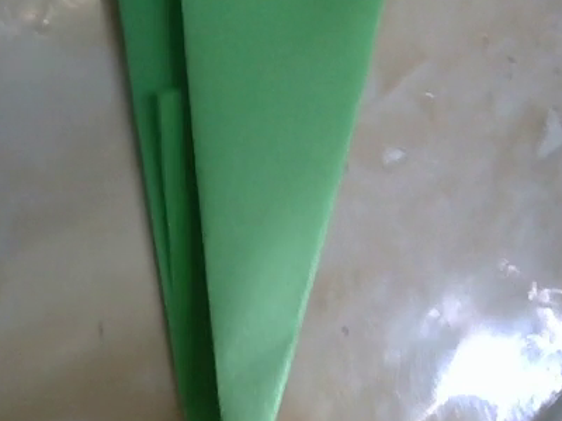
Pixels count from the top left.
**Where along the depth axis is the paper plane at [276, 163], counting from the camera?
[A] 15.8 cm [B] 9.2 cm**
B

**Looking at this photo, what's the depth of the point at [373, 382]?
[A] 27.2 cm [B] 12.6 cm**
B

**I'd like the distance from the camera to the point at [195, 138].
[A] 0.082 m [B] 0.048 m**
A

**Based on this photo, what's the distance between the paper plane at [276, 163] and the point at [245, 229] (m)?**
0.012 m

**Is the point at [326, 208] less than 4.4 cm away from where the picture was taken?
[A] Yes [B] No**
B

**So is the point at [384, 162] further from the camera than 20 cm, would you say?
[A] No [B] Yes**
A

